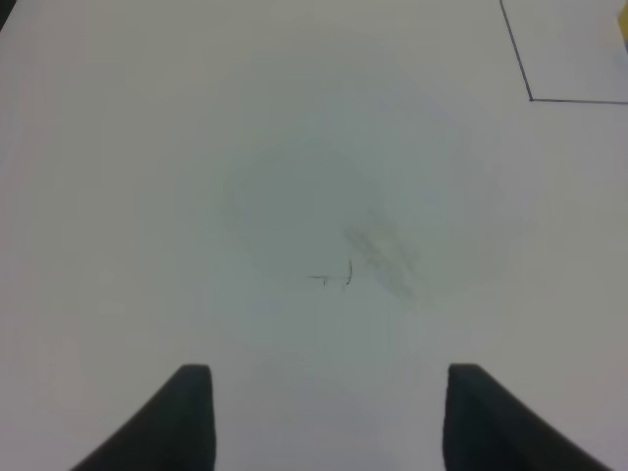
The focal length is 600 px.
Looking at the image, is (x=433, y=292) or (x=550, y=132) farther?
(x=550, y=132)

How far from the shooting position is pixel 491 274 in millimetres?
417

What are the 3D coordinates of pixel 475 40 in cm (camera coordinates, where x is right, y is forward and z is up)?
(15.3, 56.8, 18.1)

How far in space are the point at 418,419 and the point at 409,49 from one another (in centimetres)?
34.5

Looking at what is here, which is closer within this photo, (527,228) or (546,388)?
(546,388)

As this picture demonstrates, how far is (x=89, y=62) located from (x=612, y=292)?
1.509ft

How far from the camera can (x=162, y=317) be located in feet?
1.277

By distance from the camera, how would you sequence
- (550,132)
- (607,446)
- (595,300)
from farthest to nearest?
(550,132) → (595,300) → (607,446)

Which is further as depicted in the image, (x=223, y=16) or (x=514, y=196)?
(x=223, y=16)

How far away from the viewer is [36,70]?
1.716 ft

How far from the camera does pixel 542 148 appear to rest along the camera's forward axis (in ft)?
1.606

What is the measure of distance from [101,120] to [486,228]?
31.6cm

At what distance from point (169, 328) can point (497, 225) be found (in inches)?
9.65

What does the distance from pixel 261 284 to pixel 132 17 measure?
12.54 inches

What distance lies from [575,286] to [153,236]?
29.6 cm

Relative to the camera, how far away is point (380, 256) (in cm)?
42.1

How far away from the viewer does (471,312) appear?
1.308 ft

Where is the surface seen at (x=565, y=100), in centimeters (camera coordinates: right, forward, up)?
(22.1, 52.7, 11.5)

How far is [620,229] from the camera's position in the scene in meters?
0.445

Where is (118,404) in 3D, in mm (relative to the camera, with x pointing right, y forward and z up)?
(-115, 356, -102)

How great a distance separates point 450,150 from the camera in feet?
1.587

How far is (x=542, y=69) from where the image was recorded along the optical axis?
54.9 cm

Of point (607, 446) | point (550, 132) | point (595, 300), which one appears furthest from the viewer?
point (550, 132)
